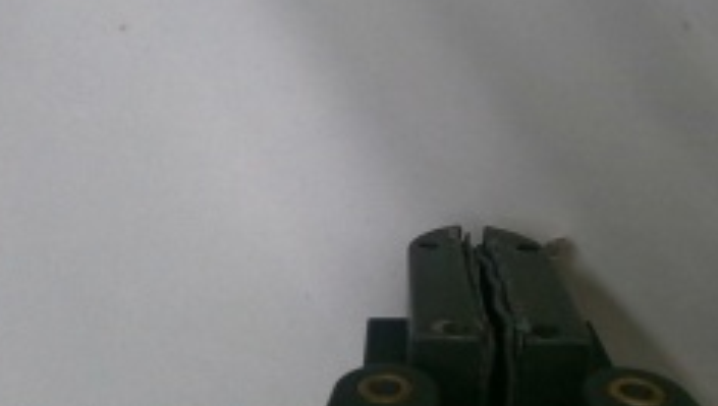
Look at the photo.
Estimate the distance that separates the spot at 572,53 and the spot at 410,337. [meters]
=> 0.070 metres.
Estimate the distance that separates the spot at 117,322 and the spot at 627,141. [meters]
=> 0.096 metres.
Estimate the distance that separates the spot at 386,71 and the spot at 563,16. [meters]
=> 0.034 metres.
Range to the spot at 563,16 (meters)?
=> 0.121 metres.
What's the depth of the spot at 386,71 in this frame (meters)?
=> 0.124 metres.
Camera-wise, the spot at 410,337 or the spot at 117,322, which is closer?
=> The spot at 410,337.
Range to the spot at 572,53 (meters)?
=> 0.120 metres.
